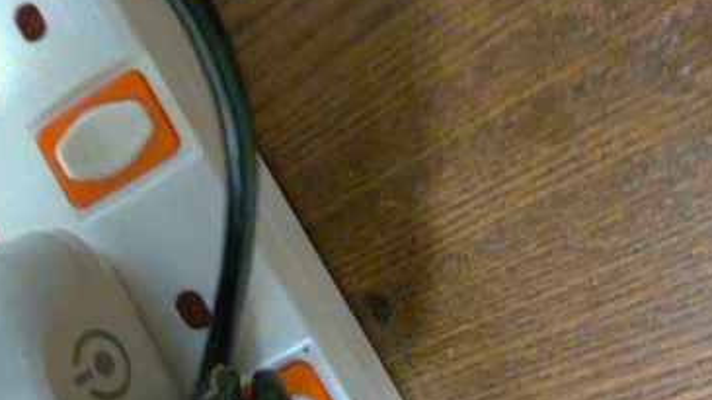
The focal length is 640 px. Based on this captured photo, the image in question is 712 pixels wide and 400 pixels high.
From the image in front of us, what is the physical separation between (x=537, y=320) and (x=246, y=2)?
79mm

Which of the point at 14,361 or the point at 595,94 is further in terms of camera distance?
the point at 595,94

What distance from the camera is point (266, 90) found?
12.3 centimetres

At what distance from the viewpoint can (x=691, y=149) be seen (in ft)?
0.351

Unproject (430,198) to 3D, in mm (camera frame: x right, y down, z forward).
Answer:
(13, -1, 119)

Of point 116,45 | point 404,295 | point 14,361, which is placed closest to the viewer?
point 14,361

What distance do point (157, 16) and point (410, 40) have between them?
45 mm

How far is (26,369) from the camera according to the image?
8.0 cm

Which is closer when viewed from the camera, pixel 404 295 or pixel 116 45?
pixel 116 45

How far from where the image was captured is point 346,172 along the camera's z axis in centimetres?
12.2

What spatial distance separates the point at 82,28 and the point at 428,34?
6.1cm

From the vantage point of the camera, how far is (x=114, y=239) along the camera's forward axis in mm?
106

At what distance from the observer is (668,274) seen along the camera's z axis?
112mm

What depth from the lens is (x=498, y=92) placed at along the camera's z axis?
11.3cm

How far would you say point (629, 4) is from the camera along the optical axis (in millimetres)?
104

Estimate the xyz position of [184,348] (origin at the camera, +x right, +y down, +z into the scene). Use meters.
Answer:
(-0.029, 0.025, 0.105)

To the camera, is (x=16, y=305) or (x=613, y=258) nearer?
(x=16, y=305)

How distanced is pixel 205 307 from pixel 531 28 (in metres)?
0.071

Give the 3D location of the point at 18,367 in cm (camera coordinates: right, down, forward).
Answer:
(-4.5, 2.3, 8.0)

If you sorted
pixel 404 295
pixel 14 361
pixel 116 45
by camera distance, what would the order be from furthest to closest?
1. pixel 404 295
2. pixel 116 45
3. pixel 14 361

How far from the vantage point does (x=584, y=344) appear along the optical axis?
11.8cm

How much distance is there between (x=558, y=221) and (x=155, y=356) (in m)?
0.071

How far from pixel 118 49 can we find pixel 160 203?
2.8 cm
